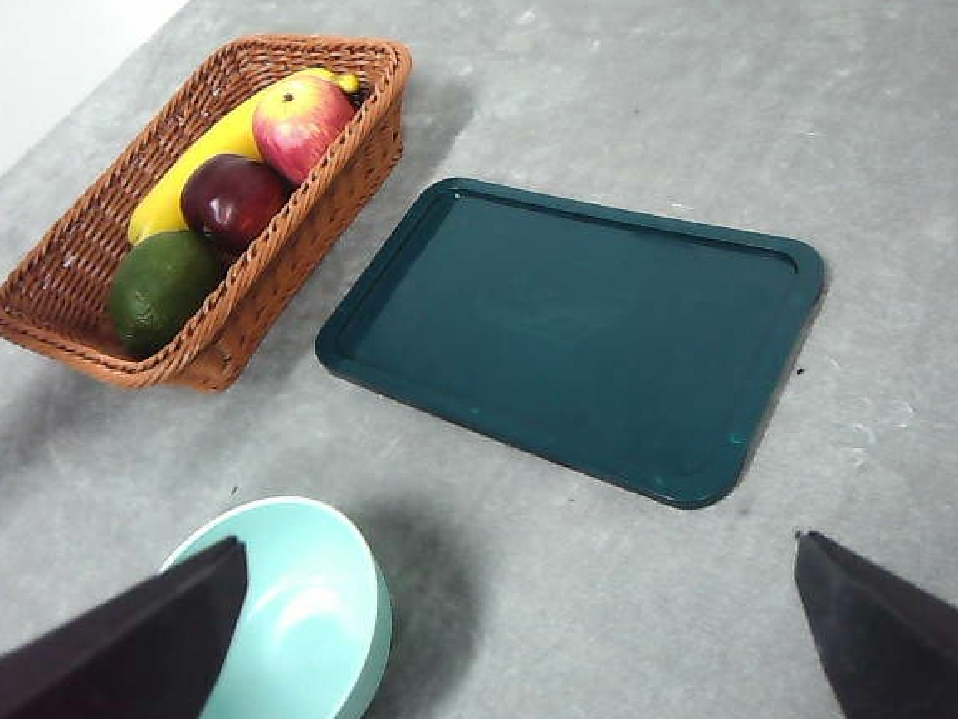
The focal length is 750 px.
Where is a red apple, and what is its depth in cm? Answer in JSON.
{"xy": [304, 127], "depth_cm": 47.9}
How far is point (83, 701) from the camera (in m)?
0.084
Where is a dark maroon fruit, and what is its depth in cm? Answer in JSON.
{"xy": [234, 200], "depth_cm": 47.0}
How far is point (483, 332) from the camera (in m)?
0.433
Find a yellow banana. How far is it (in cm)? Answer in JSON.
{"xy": [201, 158], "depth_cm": 51.4}
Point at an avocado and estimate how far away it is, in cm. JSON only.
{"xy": [165, 288], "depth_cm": 44.9}
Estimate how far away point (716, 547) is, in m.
0.332
